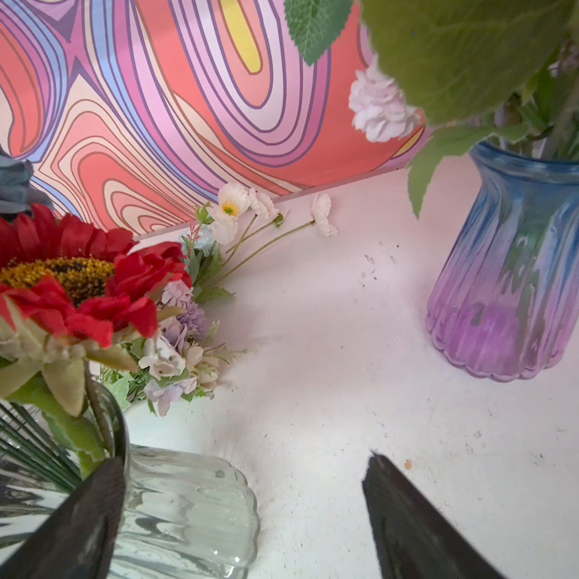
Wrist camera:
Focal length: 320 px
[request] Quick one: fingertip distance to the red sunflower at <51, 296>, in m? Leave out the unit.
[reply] 0.076
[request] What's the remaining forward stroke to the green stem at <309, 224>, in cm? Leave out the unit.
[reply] 41.2
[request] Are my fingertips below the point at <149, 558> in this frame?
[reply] no
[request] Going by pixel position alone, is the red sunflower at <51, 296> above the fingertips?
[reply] yes
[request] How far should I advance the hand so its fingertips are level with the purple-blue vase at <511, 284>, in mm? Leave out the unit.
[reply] 137
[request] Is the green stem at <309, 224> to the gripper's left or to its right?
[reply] right
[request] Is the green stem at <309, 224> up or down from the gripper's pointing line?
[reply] down
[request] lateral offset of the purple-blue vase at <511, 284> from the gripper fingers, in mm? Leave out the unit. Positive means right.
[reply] +188
